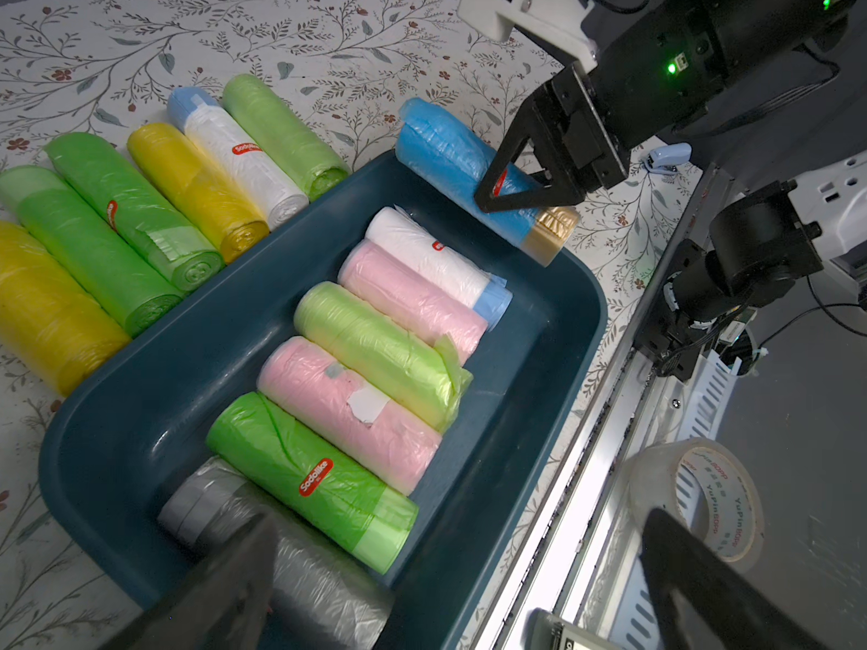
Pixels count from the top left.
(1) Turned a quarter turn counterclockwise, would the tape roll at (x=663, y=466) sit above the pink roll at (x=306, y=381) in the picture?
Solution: yes
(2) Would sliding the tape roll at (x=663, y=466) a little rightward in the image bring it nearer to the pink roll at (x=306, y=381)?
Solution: no
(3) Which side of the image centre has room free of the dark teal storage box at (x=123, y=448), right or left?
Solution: right
